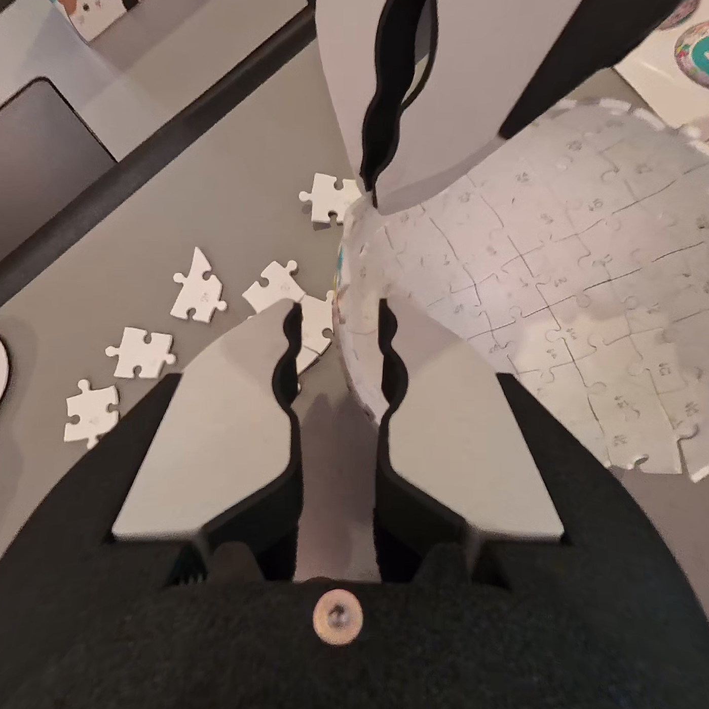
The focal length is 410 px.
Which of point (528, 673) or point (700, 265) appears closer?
point (528, 673)

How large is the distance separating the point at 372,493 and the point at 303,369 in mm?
71

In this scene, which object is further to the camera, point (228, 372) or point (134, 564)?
point (228, 372)

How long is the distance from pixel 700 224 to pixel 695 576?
156 millimetres

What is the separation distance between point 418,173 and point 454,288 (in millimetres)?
86

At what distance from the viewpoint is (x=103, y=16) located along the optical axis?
0.25 metres

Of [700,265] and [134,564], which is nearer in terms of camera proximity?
[134,564]

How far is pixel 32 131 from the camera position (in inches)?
9.82

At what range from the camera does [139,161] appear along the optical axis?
24.0cm

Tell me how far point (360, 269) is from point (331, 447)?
102 millimetres

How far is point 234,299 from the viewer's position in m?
0.23

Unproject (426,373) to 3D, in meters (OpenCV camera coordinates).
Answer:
(0.016, 0.004, 0.094)

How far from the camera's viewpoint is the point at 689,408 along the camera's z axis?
138 mm

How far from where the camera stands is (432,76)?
9.1 centimetres

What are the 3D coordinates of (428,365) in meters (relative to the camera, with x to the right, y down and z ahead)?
(0.017, 0.002, 0.097)

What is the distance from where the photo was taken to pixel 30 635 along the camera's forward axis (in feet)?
0.17

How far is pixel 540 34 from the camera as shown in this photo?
74mm
